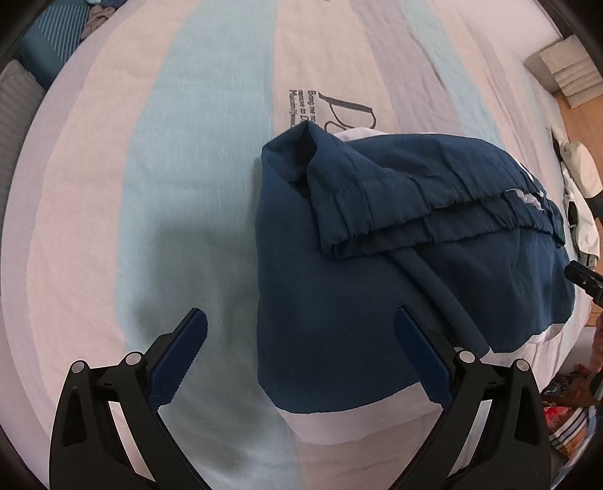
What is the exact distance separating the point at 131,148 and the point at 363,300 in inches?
9.60

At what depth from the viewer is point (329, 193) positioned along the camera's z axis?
0.14 meters

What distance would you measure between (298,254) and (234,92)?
181 millimetres

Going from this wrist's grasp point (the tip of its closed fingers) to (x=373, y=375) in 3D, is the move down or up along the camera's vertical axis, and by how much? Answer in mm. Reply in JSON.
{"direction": "down", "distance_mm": 54}

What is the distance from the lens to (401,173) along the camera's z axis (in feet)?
0.48

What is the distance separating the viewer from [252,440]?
0.505 ft

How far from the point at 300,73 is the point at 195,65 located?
0.412ft

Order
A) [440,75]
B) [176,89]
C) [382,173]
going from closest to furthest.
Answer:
[382,173] → [176,89] → [440,75]

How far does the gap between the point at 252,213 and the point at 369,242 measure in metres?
0.09

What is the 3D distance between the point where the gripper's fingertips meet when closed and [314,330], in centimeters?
2.1

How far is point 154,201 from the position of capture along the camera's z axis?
0.539ft

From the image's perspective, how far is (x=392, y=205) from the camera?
0.14 metres

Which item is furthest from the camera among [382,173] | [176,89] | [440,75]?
[440,75]

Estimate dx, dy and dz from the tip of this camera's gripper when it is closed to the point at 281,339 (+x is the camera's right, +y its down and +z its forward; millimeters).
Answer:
(-13, 24, 10)

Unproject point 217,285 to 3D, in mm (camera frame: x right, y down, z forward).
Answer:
(-65, 29, 168)

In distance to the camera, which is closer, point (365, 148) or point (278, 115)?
point (365, 148)

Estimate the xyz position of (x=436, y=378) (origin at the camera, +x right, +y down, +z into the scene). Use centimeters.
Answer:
(4.8, 4.7, 6.2)

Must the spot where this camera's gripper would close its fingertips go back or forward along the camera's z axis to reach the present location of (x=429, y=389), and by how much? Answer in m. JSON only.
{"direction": "back", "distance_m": 0.064}

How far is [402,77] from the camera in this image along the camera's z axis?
0.23 m

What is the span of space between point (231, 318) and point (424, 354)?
0.456ft

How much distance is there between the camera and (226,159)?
181 millimetres

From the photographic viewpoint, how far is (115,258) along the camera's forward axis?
152mm

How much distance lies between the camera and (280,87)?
0.20 metres

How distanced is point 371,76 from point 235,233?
0.848 ft

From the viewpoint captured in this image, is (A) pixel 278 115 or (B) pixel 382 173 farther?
(A) pixel 278 115

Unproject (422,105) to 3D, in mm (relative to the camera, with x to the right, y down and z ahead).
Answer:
(163, -192, 236)

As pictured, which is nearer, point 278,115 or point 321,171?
point 321,171
